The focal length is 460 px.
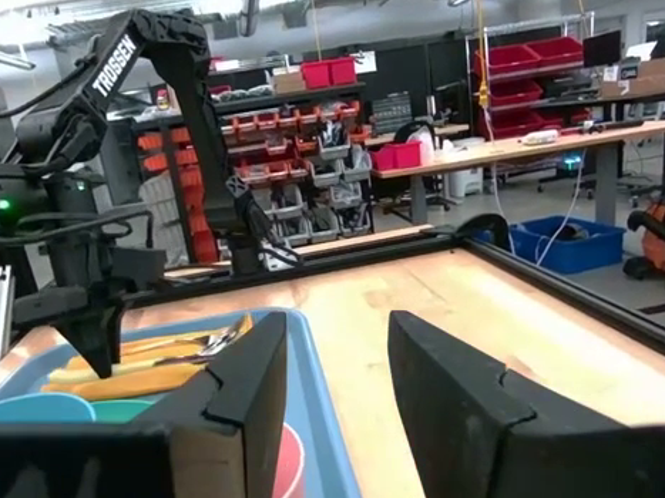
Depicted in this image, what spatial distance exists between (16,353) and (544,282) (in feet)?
2.38

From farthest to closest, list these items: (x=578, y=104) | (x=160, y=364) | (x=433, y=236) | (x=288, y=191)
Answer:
(x=578, y=104) → (x=288, y=191) → (x=433, y=236) → (x=160, y=364)

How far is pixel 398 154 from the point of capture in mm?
2341

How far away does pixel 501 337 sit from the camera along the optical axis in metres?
0.51

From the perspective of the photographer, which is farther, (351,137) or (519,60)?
(519,60)

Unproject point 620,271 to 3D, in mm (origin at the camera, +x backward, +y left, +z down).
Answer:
(-2654, -1558, 120)

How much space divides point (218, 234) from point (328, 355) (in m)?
0.32

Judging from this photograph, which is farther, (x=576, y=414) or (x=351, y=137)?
(x=351, y=137)

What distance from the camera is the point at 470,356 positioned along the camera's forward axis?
0.08 meters

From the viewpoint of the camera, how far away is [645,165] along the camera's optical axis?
12.640ft

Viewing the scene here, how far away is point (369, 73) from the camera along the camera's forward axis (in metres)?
3.79

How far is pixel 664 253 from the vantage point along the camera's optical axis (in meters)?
2.40

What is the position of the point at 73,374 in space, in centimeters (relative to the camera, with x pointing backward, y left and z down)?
(-50.5, 29.9, 14.6)

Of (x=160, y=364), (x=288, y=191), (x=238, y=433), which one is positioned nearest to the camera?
(x=238, y=433)

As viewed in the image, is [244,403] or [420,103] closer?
[244,403]

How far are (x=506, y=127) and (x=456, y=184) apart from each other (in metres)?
0.55

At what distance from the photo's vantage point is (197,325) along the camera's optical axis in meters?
0.62

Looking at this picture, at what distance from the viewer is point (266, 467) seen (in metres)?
0.08

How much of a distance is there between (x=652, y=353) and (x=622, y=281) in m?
2.41

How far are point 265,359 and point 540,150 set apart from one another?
2.68 meters

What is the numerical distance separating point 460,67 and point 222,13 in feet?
7.33

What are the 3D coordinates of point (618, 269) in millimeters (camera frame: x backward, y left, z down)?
(-2678, -1565, 114)

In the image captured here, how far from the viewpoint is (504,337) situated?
1.664 feet
